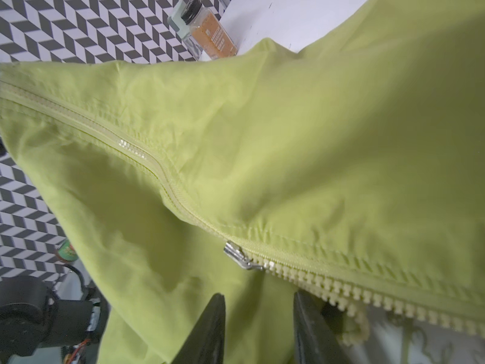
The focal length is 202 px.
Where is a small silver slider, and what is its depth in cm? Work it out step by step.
Pixel: (238, 256)
Endpoints: (225, 245), (255, 269)
Size in the image = sqrt((255 - 225)^2 + (269 - 245)^2) = 38 px
Real size: about 1.7 cm
Depth = focal length * real size / size in the image = 202 * 1.7 / 38 = 9.0 cm
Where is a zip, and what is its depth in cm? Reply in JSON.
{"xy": [143, 158], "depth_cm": 14.9}
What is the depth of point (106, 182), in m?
0.152
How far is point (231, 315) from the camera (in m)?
0.100
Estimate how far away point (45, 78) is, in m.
0.155
